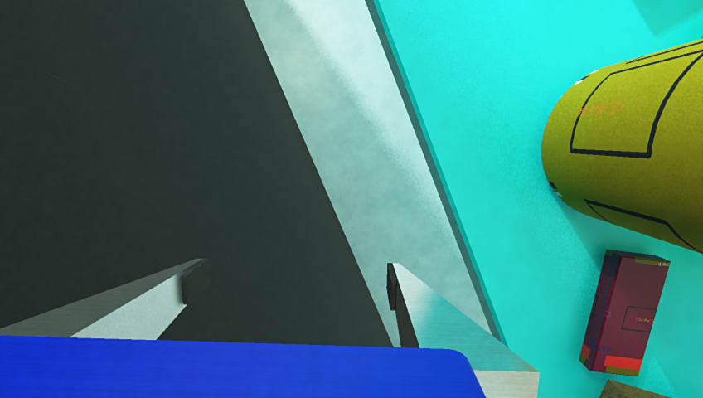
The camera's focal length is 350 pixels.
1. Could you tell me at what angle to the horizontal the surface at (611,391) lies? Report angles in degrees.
90
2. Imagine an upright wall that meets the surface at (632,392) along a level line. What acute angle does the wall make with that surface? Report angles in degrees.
0
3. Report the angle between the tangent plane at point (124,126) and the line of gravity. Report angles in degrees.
0
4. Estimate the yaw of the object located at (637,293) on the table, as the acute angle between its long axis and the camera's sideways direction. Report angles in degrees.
83
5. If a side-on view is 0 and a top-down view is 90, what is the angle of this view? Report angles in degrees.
80
